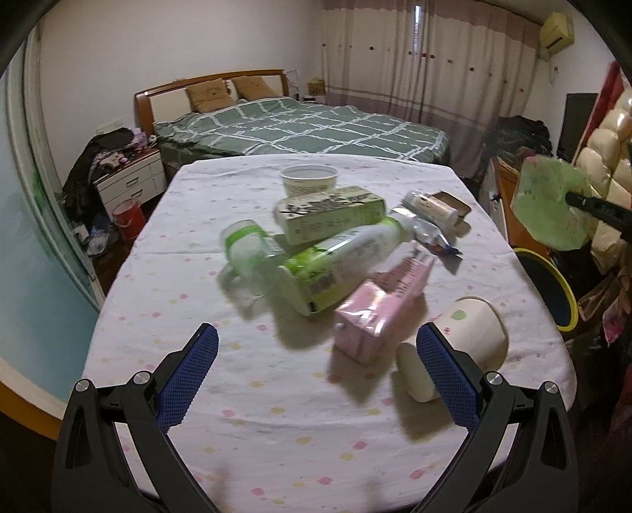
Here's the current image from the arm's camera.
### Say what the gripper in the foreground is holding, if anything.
Nothing

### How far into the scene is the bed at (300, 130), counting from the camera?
143.2 cm

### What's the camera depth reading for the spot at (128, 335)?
19.5 cm

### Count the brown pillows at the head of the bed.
Two

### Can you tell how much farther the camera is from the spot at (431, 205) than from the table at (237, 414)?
16.8 cm

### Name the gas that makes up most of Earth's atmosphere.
Nitrogen

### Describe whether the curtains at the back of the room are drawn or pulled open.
The curtains are drawn almost completely shut.

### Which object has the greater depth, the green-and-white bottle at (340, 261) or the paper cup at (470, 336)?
The green-and-white bottle

